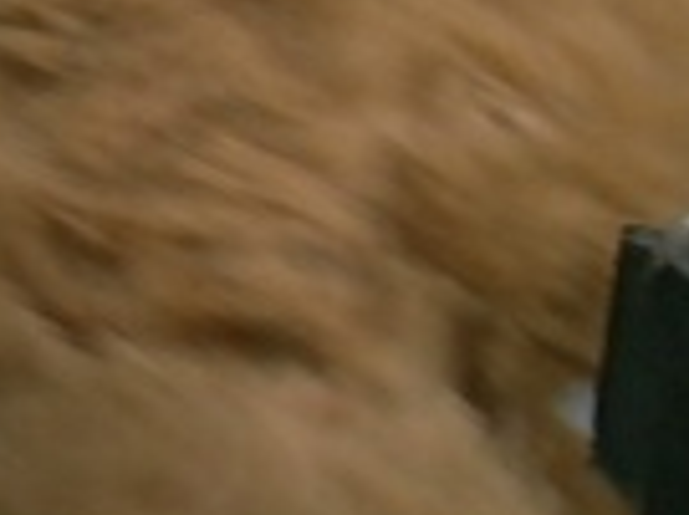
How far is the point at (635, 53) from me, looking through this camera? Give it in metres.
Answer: 0.126
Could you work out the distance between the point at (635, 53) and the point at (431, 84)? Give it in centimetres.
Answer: 2.3
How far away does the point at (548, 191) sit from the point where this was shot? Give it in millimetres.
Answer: 124
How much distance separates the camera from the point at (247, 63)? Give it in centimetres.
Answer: 12.0
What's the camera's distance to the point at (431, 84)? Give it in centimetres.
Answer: 12.2
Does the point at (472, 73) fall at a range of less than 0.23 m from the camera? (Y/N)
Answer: Y
